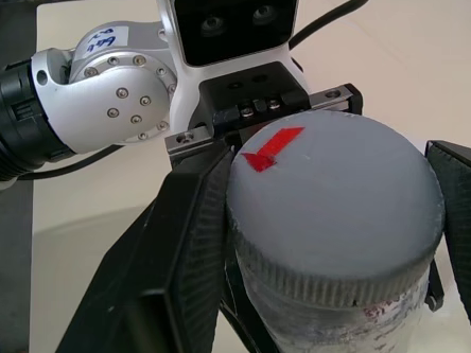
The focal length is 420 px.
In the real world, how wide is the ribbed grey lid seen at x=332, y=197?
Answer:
0.046 m.
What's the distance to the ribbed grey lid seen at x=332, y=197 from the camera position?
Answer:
0.090 m.
